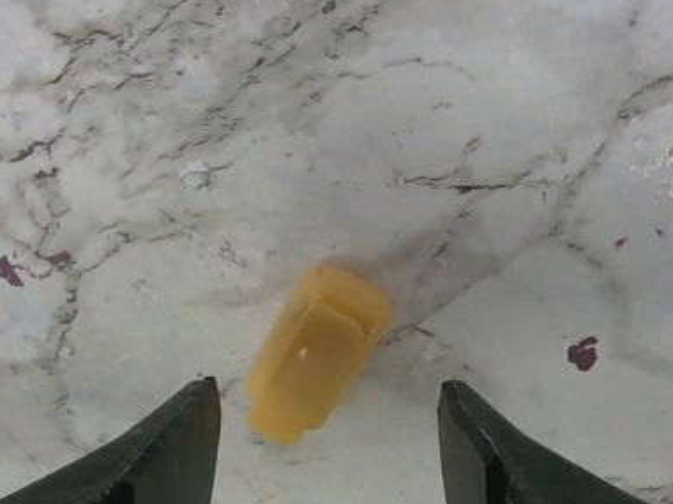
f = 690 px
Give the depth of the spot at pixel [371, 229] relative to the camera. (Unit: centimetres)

It's 16.8 centimetres away.

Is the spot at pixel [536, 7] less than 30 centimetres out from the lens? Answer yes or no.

yes

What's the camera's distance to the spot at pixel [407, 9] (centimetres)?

About 15.0 centimetres.

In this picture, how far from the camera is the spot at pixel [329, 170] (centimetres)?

Approximately 16.5 centimetres.

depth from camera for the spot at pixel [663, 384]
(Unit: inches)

Its depth is about 6.8 inches.

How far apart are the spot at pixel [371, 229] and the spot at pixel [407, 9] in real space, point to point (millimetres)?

Close to 49 millimetres.

